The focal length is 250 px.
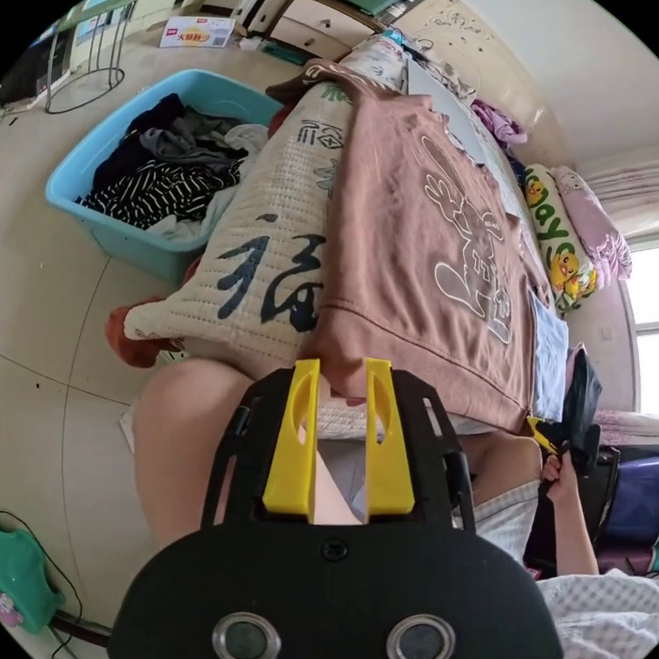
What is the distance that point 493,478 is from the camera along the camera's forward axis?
33.3cm

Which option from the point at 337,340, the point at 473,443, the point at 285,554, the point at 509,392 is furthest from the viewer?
the point at 473,443

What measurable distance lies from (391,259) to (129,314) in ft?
0.787

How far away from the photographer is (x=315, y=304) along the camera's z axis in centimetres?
17.3

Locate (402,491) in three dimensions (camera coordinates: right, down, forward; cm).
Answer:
(2.0, 4.5, 5.8)

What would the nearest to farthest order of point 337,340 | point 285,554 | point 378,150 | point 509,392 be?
point 285,554 < point 337,340 < point 378,150 < point 509,392

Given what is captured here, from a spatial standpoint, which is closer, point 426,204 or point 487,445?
point 426,204

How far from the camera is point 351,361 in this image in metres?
0.157

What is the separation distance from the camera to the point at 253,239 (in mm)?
175

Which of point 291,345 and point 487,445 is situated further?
point 487,445

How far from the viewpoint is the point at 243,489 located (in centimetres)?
5.9

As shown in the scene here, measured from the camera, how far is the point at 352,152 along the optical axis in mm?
224

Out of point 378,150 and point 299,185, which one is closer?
point 299,185

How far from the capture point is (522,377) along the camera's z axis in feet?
1.294

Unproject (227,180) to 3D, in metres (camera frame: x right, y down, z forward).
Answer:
(-0.203, -0.301, 0.424)

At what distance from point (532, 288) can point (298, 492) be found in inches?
33.32

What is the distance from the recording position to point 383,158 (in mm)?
267

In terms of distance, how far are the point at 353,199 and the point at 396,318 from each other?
0.109 m

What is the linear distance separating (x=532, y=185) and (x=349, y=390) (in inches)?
69.73

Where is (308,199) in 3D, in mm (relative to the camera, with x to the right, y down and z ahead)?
(-19, -114, 200)

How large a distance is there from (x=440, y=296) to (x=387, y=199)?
12.1 centimetres

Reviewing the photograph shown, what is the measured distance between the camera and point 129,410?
1.323 ft

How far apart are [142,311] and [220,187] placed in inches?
14.15
